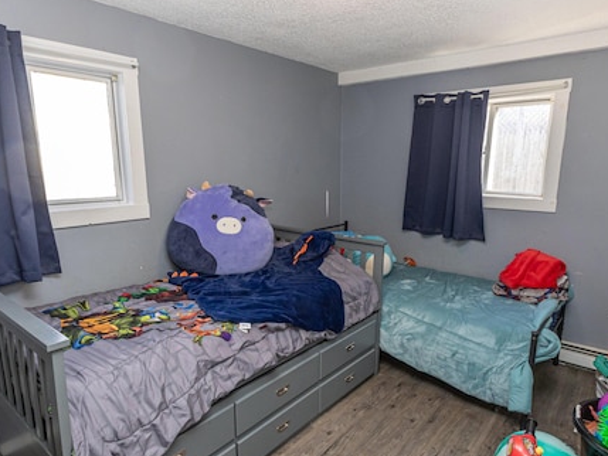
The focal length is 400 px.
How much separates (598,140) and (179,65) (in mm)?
2659

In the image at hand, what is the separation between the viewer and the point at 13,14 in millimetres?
1790

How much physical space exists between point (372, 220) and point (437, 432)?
6.60 ft

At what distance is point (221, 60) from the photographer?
8.64 feet

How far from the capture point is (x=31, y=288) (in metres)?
1.91

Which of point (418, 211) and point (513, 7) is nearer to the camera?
point (513, 7)

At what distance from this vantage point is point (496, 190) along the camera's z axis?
3.02 metres

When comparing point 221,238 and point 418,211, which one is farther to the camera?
point 418,211

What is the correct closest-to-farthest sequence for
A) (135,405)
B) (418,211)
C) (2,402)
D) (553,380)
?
(135,405) < (2,402) < (553,380) < (418,211)

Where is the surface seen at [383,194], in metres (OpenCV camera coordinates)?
(0.72, -0.29, 3.57)

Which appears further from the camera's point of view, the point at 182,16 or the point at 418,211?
the point at 418,211

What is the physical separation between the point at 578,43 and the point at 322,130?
188 cm

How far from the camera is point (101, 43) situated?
2.08 metres

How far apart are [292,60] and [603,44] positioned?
6.67 ft

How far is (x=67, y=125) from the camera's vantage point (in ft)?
6.94

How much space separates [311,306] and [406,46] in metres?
1.95

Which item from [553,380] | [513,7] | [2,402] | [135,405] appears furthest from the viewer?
[553,380]

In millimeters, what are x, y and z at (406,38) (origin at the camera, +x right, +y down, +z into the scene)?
(663, -1215, 2616)

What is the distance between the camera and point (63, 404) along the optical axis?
3.55ft

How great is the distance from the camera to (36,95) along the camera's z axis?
78.1 inches

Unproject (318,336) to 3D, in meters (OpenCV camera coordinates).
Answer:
(0.07, 0.56, 1.99)

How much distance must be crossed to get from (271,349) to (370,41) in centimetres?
209

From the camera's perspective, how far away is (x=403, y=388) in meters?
2.43
